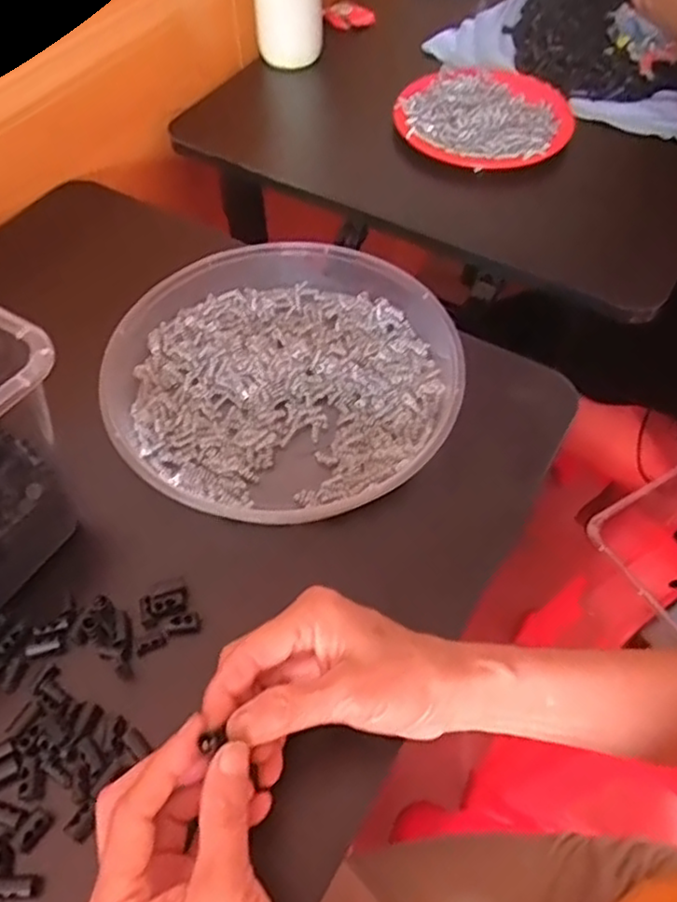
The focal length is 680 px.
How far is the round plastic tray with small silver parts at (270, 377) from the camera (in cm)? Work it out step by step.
Opposite edges: (98, 384), (464, 384)
Real size ≈ 25.0 cm
Size in the image = 464 − 98 = 366 px
Distance = focal length × real size / size in the image = 680 × 25.0 / 366 = 46.4 cm
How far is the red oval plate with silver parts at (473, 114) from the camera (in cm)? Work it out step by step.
Opposite edges: (392, 119), (575, 119)
Real size ≈ 17.6 cm
Size in the image = 575 − 392 = 183 px
Distance = focal length × real size / size in the image = 680 × 17.6 / 183 = 65.4 cm
